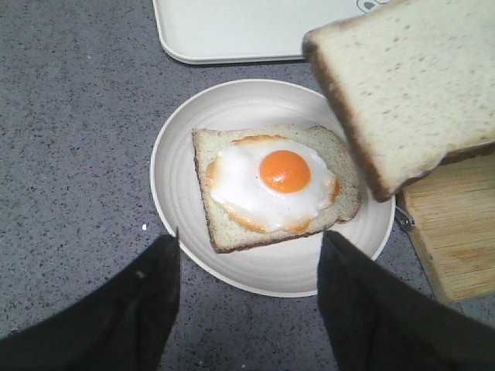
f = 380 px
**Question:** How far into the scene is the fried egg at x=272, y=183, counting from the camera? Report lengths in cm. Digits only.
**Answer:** 29.7

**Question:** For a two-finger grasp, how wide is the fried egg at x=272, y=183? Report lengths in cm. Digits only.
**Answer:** 8.9

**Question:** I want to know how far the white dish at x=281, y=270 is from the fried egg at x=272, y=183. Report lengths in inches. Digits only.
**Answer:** 2.6

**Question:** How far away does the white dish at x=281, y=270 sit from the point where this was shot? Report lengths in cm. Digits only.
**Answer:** 28.5

